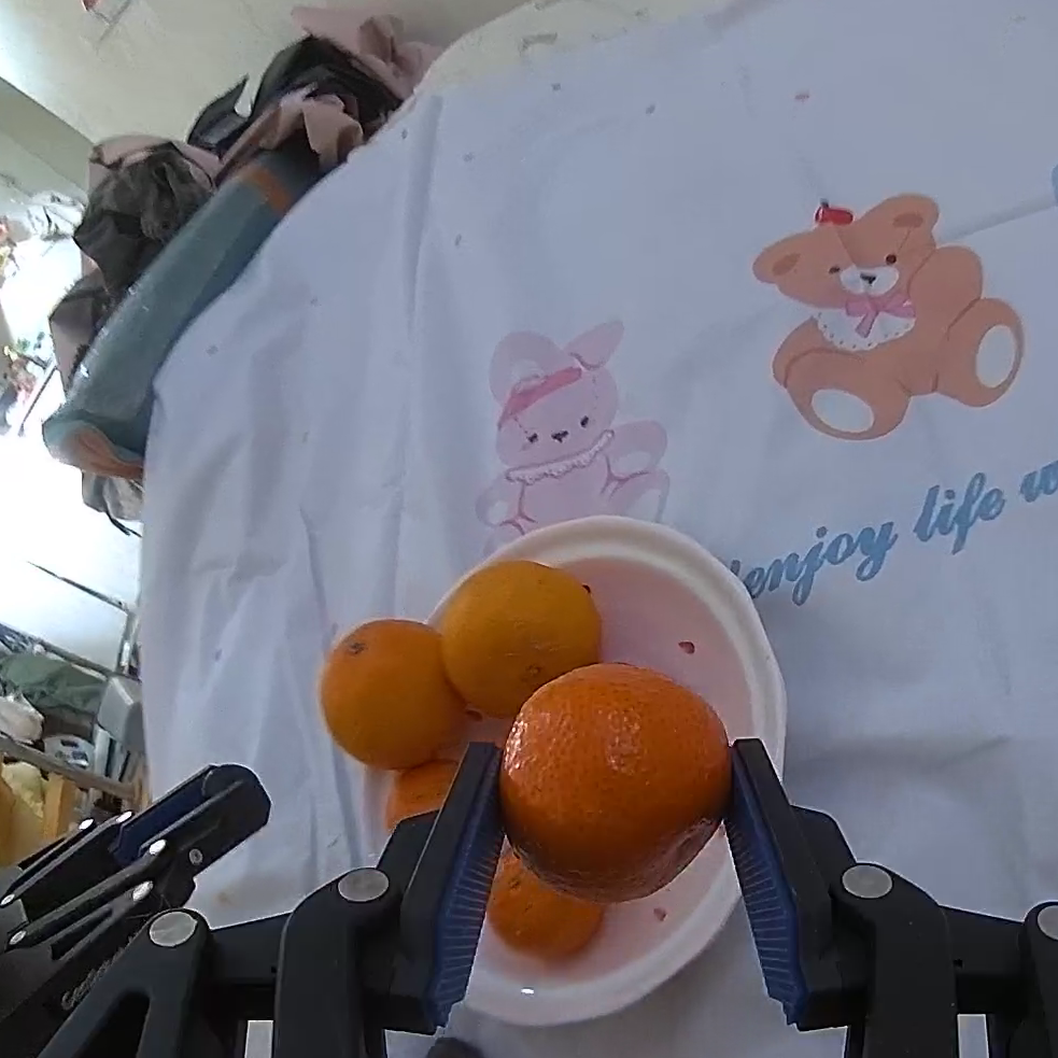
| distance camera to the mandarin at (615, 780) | 102 millimeters |
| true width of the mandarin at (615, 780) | 39 millimeters |
